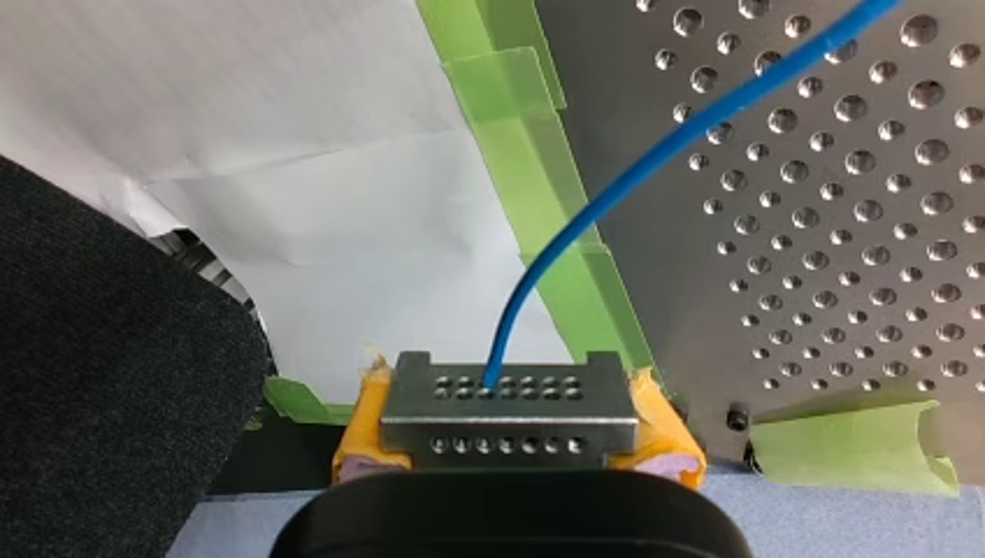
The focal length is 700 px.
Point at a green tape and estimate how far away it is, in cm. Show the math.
Pixel: (846, 449)
Endpoints: (756, 448), (921, 448)
Apparent span = 921 − 756 = 165 px
Real span ≈ 7.3 cm
Distance from the camera = focal length × real span ÷ apparent span = 700 × 7.3 ÷ 165 = 31.0 cm
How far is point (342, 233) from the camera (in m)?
0.376
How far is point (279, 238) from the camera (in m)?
0.414
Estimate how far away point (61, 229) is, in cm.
45.9
